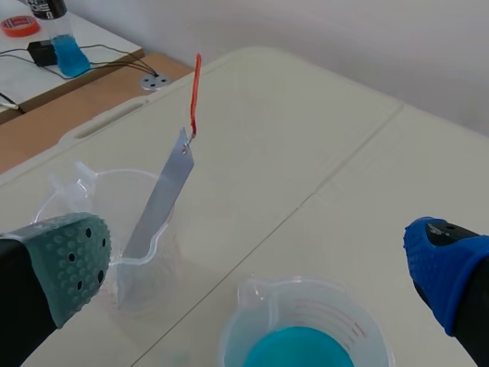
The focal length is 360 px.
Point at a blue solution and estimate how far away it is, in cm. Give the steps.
Position in the image: (72, 60)
Opposite edges: (58, 60), (79, 49)
Size in the image = sqrt((79 - 58)^2 + (60 - 49)^2) = 24 px
Actual size ≈ 5.6 cm
Distance from the camera = focal length * actual size / size in the image = 360 * 5.6 / 24 = 84.0 cm
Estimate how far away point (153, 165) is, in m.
0.394
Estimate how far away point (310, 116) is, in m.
0.452
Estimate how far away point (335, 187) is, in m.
0.378
